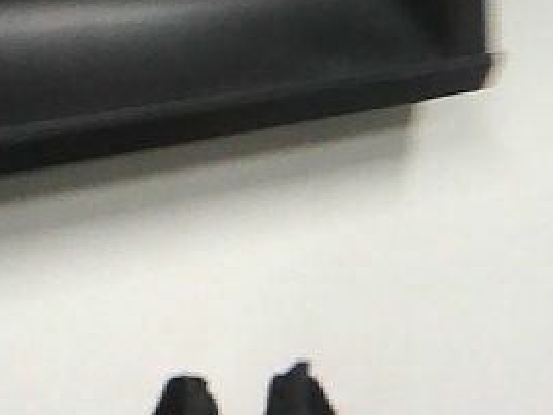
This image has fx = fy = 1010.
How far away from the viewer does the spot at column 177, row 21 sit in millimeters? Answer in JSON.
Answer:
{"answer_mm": 530}
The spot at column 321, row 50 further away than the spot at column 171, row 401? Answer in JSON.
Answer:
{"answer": true}
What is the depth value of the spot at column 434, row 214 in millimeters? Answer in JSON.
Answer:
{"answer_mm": 704}
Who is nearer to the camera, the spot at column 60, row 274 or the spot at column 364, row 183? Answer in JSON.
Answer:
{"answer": "spot at column 60, row 274"}
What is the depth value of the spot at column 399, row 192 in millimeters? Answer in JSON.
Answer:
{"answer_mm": 683}
